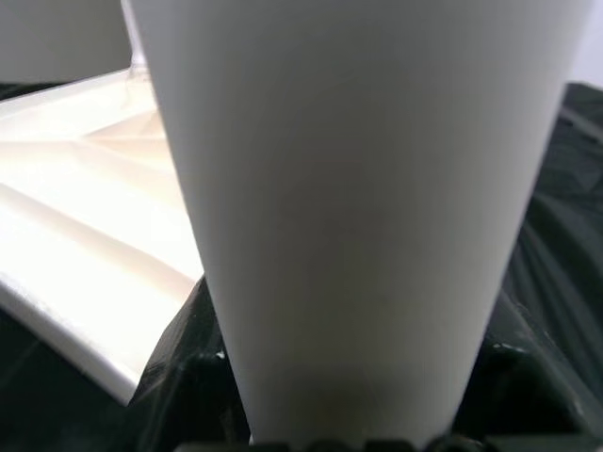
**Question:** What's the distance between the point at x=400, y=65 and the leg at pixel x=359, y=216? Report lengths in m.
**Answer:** 0.018

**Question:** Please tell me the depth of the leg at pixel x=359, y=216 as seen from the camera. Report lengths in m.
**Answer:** 0.048

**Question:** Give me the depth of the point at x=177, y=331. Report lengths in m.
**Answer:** 0.062

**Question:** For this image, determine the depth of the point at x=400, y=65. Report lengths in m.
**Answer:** 0.040

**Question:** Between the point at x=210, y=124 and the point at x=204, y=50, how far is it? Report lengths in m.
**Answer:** 0.009

